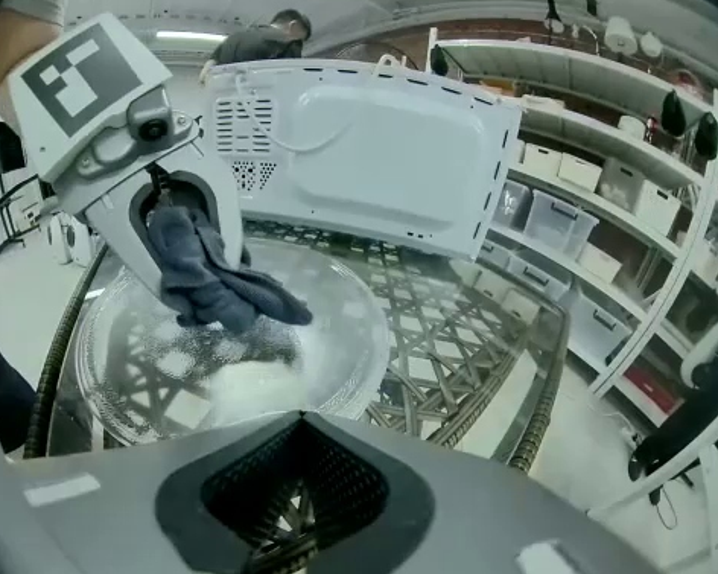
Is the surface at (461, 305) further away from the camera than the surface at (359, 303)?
Yes

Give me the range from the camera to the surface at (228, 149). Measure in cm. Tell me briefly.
28.1 cm from the camera.

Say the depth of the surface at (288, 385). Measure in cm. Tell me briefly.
Maybe 14.3 cm.

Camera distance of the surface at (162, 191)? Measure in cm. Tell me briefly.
Looks like 11.9 cm.

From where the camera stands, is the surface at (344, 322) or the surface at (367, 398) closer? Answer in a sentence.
The surface at (367, 398) sits closer.

